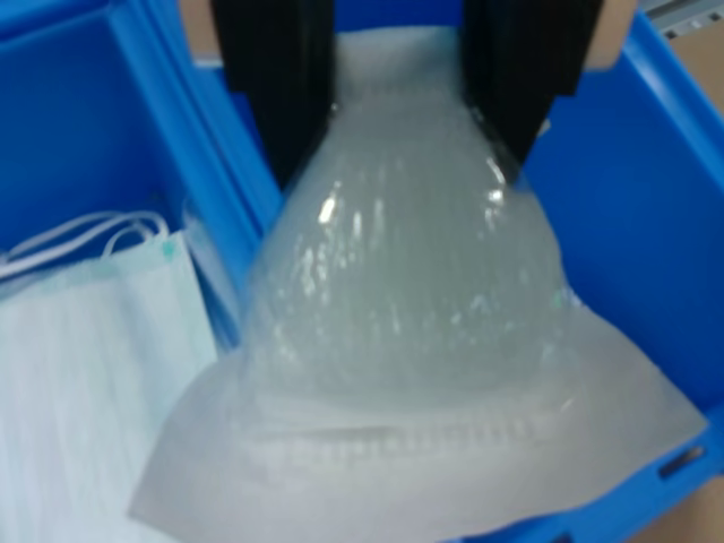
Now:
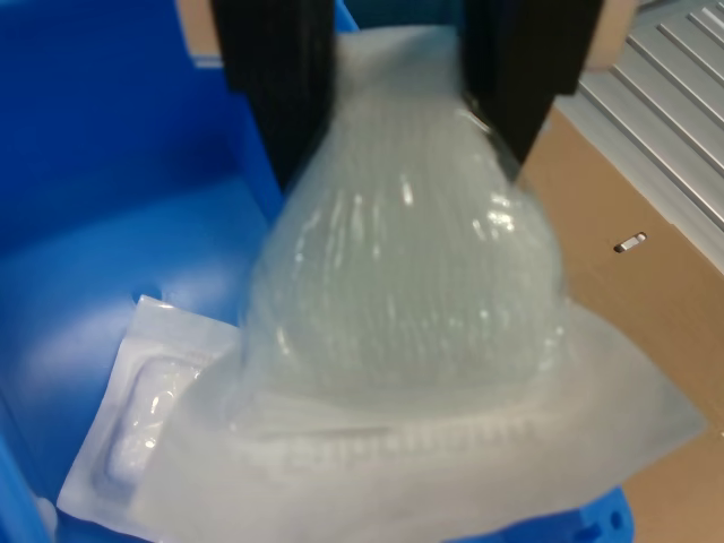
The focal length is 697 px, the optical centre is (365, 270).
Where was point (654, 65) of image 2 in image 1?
out of view
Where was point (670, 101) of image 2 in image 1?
out of view
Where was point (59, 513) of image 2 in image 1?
hidden
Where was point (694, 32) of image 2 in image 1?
out of view
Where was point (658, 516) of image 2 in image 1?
out of view
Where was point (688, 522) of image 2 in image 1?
out of view
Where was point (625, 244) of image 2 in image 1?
out of view
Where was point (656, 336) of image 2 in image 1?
out of view
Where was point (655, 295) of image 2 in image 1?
out of view
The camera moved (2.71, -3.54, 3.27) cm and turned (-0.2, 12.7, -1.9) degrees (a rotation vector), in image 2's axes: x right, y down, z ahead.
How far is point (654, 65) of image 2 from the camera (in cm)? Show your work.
In image 1: out of view, so can't triangulate
Estimated depth: about 47.2 cm
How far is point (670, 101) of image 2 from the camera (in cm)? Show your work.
In image 1: out of view, so can't triangulate
Estimated depth: about 45.4 cm
